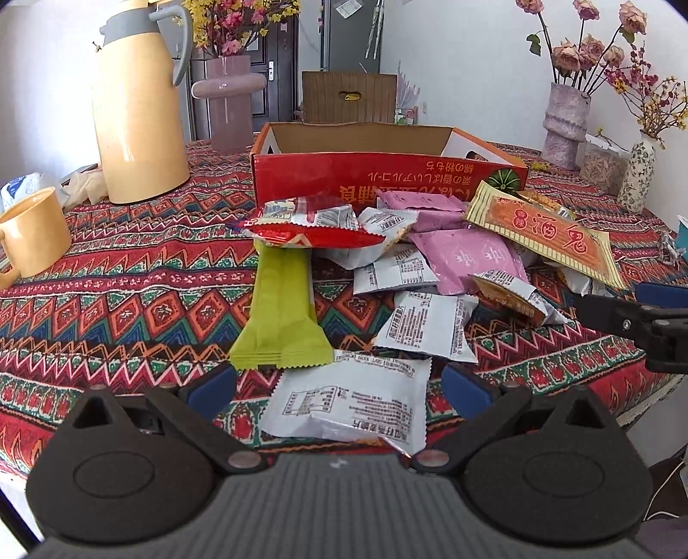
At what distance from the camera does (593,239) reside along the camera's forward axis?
0.246 m

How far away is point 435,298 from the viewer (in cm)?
20.9

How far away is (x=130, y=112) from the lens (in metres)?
0.311

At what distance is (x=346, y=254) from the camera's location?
0.758 feet

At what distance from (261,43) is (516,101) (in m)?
4.175

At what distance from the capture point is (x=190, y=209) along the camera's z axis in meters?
0.346

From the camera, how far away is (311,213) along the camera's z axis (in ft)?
0.706

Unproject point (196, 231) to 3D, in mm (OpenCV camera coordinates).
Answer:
(-149, -57, 310)

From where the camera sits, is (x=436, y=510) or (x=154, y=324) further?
(x=154, y=324)

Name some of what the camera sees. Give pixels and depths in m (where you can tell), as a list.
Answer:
- open red cardboard box [387,172]: 0.316 m
- grey handle [188,41]: 0.298 m
- white printed packet [353,404]: 0.143 m
- yellow ceramic mug [32,234]
- long green wrapper [282,310]: 0.183 m

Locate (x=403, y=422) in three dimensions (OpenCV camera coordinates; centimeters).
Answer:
(3.0, 6.4, 13.9)

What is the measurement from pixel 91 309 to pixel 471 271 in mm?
310

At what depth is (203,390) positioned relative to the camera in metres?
0.102

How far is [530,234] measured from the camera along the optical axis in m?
0.262

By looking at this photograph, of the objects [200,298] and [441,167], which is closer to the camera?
[200,298]

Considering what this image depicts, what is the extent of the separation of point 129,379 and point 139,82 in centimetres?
37.5

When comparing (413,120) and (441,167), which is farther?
(413,120)

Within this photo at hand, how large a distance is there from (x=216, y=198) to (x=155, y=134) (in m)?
0.139
